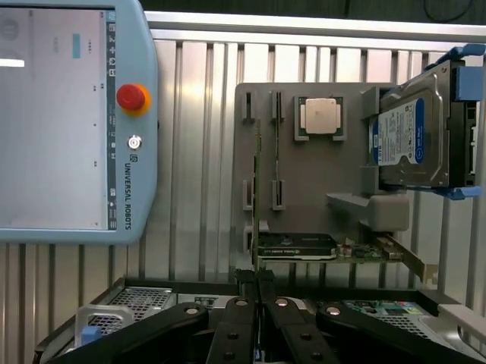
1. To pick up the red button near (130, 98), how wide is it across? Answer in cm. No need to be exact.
Roughly 3 cm
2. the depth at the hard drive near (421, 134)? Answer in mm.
Roughly 268 mm
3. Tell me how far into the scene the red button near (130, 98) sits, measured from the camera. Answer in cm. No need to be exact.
Roughly 33 cm
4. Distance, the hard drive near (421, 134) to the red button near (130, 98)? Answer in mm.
Roughly 295 mm
